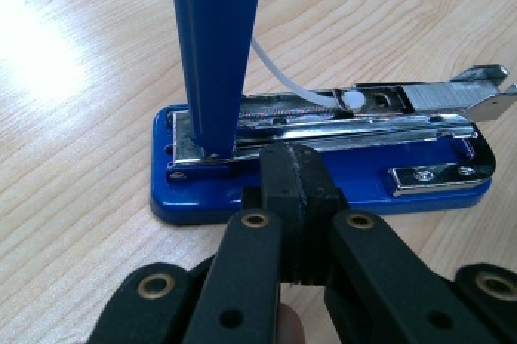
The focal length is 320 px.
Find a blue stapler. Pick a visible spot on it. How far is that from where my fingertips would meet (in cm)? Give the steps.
Where the fingertips would meet: at (282, 187), depth ≈ 11.4 cm
Blue stapler: at (402, 146), depth ≈ 12.8 cm
Ahead = object depth - fingertip depth = 12.8 - 11.4 = 1.4 cm
Right of the fingertips ≈ 4.9 cm
Down from the fingertips ≈ -1.6 cm
Total distance = √(ahead² + right² + down²) = √(1.4² + 4.9² + (-1.6)²) = 5.3 cm
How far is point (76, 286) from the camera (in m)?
0.10
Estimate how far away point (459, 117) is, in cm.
12.0
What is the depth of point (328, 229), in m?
0.08
